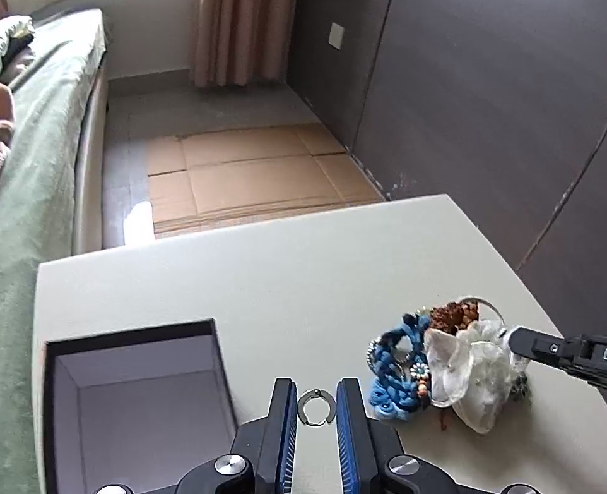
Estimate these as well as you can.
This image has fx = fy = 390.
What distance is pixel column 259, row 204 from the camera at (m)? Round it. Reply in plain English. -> Relative to the camera, pixel column 259, row 204 sits at a depth of 1.08 m.
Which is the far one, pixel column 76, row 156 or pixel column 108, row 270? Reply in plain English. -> Of the two, pixel column 76, row 156 and pixel column 108, row 270, the farther is pixel column 76, row 156.
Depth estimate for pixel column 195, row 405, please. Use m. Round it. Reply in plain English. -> The distance between the lens and pixel column 195, row 405 is 0.23 m.
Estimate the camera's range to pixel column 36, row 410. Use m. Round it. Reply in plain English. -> The picture puts pixel column 36, row 410 at a depth of 0.20 m.
